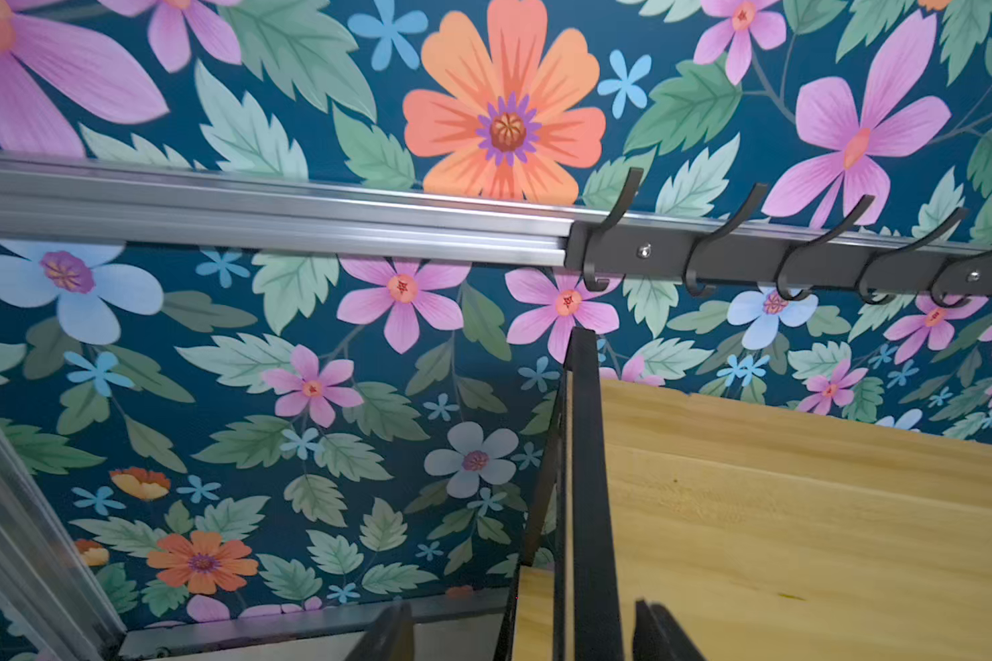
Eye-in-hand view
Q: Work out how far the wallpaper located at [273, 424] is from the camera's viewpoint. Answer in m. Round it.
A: approximately 0.35 metres
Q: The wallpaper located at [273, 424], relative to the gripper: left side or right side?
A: left
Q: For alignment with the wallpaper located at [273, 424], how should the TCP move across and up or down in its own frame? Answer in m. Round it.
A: left: 0.20 metres; down: 0.10 metres
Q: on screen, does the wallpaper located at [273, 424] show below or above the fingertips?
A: above
